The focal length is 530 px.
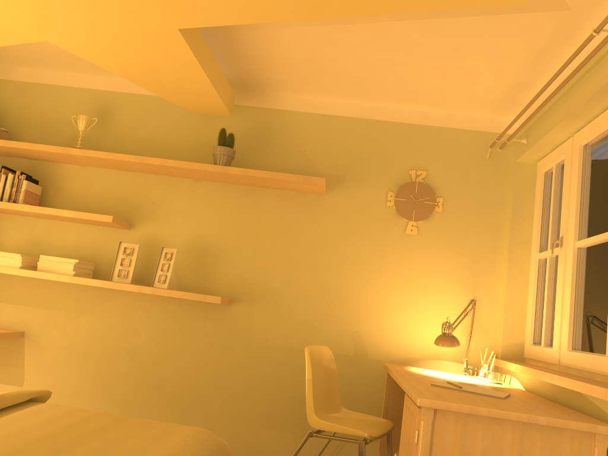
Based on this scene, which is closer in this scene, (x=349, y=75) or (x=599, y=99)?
(x=599, y=99)

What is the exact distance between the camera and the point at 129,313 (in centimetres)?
346

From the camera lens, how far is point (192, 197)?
3564 mm

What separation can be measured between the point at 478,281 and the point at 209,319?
175 centimetres

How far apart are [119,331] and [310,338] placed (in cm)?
125

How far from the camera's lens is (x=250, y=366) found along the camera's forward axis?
3.36 metres

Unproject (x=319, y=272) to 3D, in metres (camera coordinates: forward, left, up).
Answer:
(3.43, -0.10, -0.29)

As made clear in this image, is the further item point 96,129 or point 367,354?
point 96,129

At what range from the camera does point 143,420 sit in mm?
2189

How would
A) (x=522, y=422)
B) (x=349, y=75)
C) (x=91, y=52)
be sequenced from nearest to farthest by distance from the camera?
(x=522, y=422)
(x=91, y=52)
(x=349, y=75)

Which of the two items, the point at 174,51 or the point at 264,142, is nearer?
the point at 174,51

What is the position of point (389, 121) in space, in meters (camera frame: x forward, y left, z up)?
(3.57, -0.58, 0.72)

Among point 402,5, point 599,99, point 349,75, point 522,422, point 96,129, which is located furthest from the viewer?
point 96,129

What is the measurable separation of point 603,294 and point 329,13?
1.72 metres

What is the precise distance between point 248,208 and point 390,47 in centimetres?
138

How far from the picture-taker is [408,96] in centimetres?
338

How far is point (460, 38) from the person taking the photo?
8.64ft

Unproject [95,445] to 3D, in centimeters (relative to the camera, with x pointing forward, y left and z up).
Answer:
(176, 70, -73)

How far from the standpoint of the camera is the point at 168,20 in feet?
7.75

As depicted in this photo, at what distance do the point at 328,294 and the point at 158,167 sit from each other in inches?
53.6

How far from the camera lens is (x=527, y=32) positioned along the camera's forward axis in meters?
2.50

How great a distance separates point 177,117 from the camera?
3666mm

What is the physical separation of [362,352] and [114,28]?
230cm
